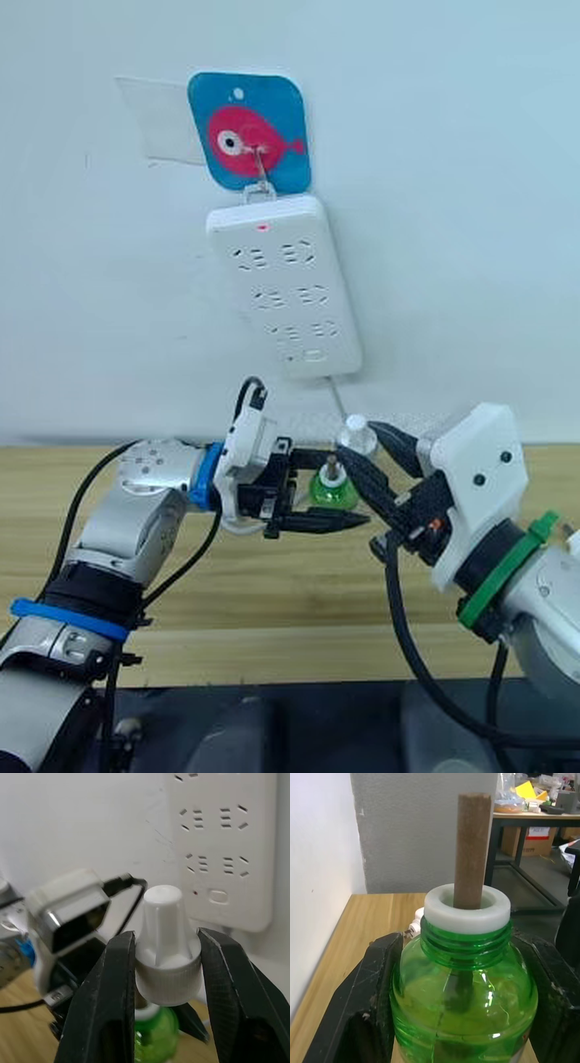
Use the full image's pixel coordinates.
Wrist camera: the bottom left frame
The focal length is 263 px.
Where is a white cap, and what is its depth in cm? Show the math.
Pixel: (165, 942)
Opposite edges: (169, 884), (169, 1006)
Apparent size = 1006 − 884 = 122 px
Physical size ≈ 4.6 cm
Distance from the camera = focal length × physical size / apparent size = 263 × 4.6 / 122 = 9.9 cm
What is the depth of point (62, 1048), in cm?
5.6
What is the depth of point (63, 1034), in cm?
5.8
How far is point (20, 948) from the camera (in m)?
0.231
